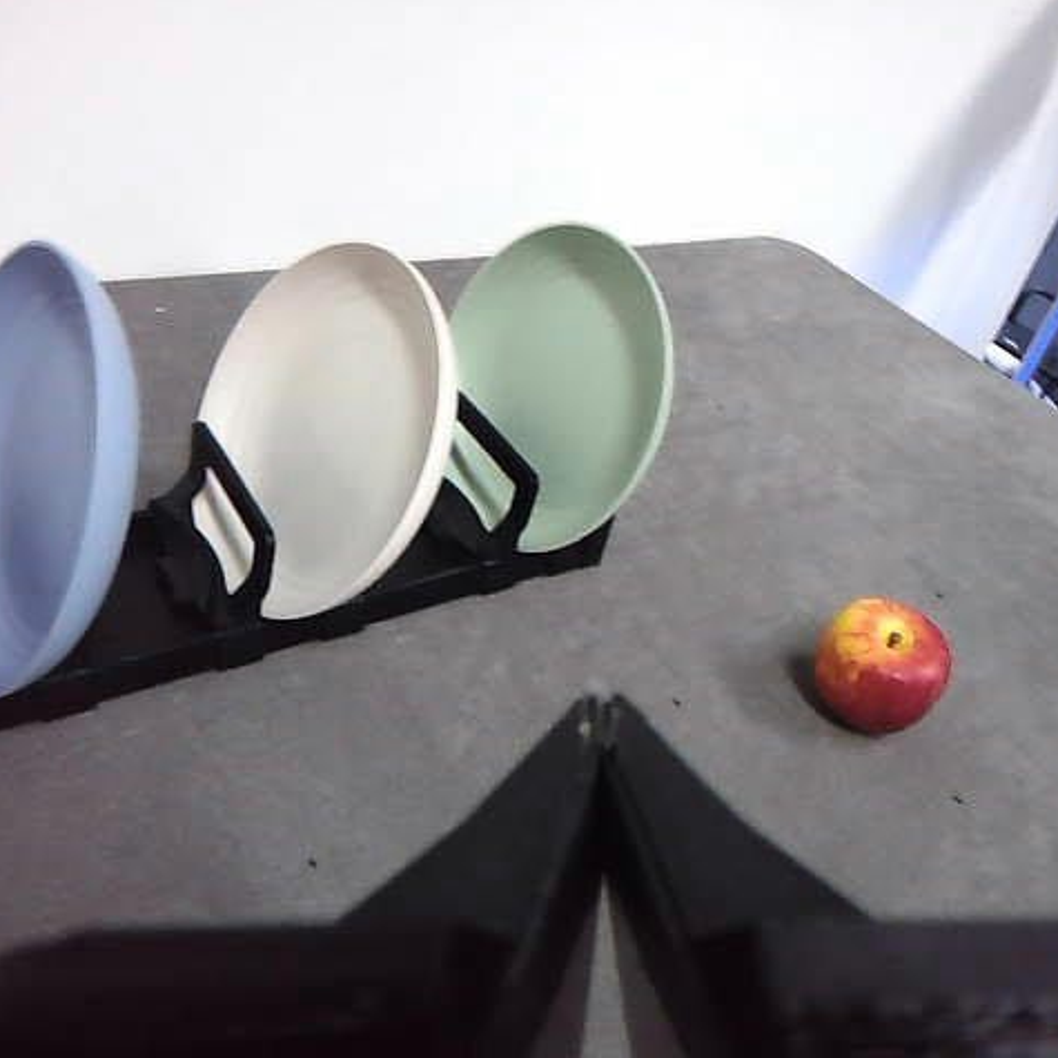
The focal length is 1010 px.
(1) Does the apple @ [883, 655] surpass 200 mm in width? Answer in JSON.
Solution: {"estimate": false}
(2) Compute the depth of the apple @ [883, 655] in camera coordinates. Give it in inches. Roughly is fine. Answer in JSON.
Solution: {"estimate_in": 22}
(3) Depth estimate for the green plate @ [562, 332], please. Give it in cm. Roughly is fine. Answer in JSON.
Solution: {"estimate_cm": 63}
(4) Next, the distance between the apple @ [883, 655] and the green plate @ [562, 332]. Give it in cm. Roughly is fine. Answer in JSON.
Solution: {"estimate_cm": 27}
